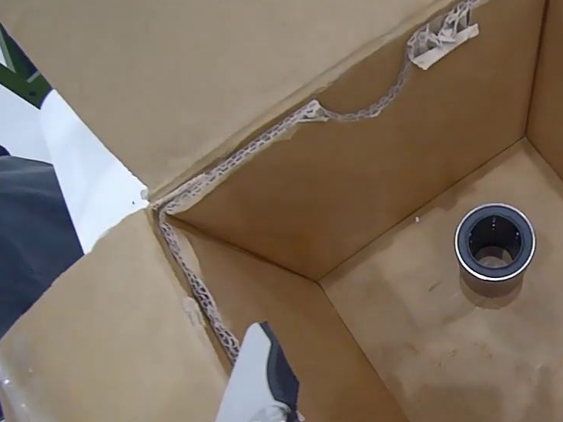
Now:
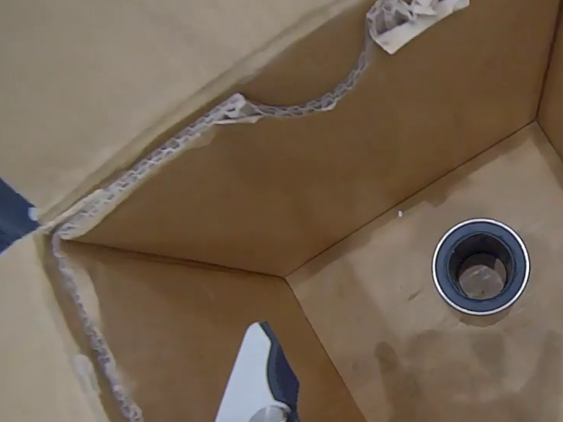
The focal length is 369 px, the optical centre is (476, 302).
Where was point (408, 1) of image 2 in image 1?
[436, 33]
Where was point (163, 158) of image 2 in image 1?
[256, 148]
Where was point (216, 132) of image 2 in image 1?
[297, 129]
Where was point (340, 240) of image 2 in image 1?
[366, 245]
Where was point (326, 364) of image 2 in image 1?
[359, 353]
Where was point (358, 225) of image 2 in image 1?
[382, 230]
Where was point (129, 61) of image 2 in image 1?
[238, 74]
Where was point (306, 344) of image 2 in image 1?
[341, 334]
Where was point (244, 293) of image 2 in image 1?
[291, 284]
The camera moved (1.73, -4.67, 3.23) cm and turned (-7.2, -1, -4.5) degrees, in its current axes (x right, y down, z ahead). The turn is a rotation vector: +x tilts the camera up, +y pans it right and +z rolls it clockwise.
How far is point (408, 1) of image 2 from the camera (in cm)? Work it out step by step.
Same point in image 1: (436, 33)
Lens distortion: too large to triangulate
Depth by eye: about 12.0 cm
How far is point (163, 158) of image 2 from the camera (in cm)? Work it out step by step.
Same point in image 1: (256, 148)
Lens distortion: too large to triangulate
Depth by eye: about 11.9 cm
